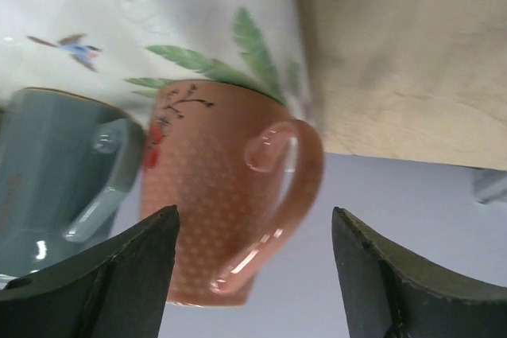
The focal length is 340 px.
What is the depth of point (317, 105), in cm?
18.4
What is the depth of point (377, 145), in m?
0.228
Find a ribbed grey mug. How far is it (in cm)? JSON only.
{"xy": [71, 141], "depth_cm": 20.1}
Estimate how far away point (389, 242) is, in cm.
10.0
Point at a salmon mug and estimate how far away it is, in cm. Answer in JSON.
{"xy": [222, 129], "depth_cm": 14.6}
